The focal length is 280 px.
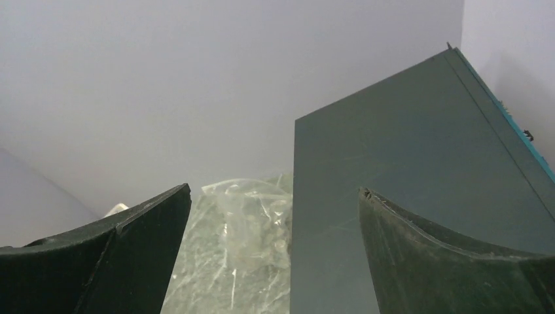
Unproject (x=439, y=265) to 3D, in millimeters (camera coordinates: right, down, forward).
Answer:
(39, 27, 70)

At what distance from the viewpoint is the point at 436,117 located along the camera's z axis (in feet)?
1.213

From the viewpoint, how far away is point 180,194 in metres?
0.136

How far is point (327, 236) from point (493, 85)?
43.6cm

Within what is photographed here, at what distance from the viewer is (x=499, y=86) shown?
1.647ft

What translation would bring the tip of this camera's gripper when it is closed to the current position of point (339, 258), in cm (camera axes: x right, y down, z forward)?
(7.2, 10.2, 18.3)

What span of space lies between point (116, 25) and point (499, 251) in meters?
0.693

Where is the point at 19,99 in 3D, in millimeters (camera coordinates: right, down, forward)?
(-639, -137, 682)

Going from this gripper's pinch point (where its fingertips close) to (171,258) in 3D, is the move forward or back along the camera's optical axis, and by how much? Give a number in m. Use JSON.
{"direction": "back", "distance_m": 0.023}

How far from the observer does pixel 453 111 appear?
0.361 metres

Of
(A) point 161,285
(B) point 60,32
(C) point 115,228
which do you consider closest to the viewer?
(C) point 115,228

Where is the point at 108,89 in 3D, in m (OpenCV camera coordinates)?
(-0.412, -0.157, 0.666)

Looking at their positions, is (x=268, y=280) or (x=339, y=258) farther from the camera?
(x=268, y=280)

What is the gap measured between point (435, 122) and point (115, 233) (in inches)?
15.06

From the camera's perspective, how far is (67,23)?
566 mm

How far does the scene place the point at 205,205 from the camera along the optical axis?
88.8 centimetres

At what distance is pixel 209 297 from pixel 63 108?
1.937ft

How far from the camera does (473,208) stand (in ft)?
0.925

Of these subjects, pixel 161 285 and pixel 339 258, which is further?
pixel 339 258

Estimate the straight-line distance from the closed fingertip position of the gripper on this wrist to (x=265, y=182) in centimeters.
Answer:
70.7

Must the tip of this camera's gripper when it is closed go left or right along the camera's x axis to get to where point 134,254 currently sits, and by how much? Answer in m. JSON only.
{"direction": "left", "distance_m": 0.044}

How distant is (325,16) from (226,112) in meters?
0.323

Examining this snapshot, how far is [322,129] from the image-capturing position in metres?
0.487

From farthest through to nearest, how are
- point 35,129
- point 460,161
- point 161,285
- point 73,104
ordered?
point 35,129, point 73,104, point 460,161, point 161,285

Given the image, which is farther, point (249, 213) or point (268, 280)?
point (249, 213)

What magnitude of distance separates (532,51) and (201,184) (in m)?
0.834

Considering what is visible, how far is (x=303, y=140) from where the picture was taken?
1.644 ft
